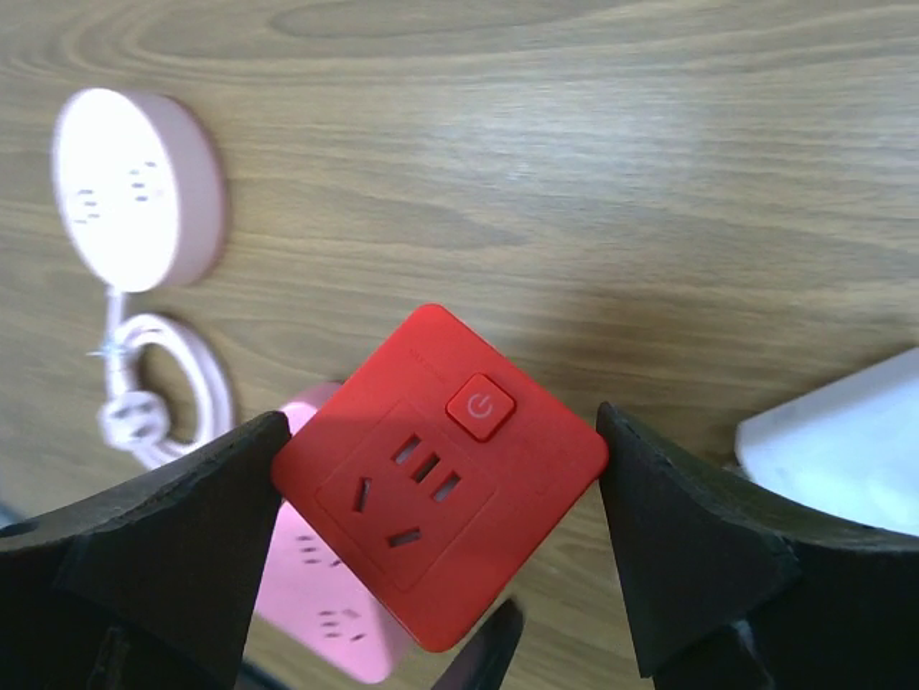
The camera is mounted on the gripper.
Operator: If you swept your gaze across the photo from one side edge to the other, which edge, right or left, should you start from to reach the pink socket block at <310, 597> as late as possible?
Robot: Right
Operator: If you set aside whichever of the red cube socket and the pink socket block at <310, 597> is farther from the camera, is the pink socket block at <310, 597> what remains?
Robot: No
